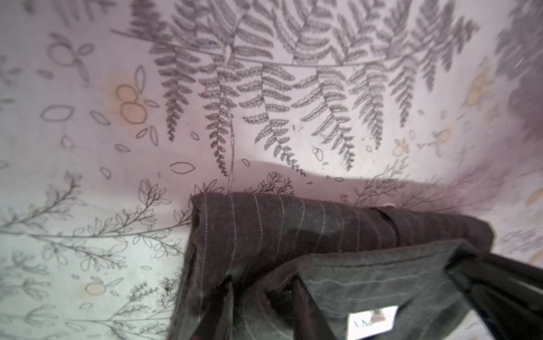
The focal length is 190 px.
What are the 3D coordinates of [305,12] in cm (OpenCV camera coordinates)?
(1.6, -6.0, 7.3)

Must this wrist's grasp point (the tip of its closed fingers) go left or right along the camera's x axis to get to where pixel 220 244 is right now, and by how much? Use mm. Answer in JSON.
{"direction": "left", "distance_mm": 18}

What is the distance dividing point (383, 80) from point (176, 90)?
3.77 inches

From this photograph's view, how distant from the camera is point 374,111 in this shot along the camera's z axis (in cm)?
9.9

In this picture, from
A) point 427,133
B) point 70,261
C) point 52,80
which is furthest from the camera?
point 427,133

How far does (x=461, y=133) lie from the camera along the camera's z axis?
121 millimetres

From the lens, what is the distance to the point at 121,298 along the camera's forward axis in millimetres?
107

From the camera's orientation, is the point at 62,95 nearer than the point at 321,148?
Yes

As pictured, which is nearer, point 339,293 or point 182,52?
point 182,52

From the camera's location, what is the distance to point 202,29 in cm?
6.8

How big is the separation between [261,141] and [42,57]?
78 millimetres

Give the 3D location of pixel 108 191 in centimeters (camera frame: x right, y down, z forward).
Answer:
(-6.7, 0.5, 8.2)

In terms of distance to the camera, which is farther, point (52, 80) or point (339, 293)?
point (339, 293)

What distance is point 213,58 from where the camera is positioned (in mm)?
72

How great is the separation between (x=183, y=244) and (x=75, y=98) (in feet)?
0.241

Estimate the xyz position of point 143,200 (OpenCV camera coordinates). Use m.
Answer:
(-0.055, 0.009, 0.088)

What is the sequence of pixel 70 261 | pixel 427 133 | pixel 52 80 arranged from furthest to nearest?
pixel 427 133 → pixel 70 261 → pixel 52 80

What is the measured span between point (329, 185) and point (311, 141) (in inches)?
1.16

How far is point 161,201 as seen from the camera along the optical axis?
0.090m

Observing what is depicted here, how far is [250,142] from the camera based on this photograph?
0.292 ft

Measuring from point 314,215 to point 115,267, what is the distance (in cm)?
10.6

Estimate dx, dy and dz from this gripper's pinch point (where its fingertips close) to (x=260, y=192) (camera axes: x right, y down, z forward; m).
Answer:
(-0.001, -0.044, 0.008)

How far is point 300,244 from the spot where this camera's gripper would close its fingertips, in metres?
0.027

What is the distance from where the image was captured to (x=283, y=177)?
10.1 cm

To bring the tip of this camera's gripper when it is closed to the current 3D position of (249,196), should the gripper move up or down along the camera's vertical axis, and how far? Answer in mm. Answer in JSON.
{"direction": "up", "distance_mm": 43}

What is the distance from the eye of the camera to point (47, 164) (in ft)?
0.238

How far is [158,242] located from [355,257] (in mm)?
101
